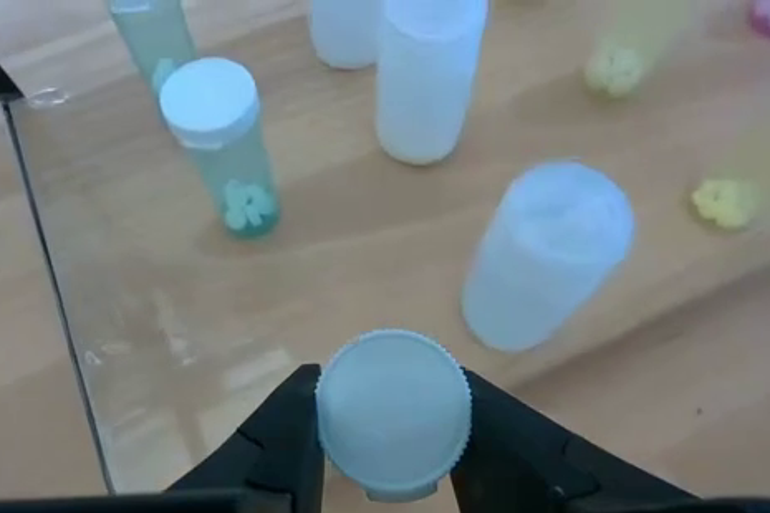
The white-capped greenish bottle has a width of 27 mm.
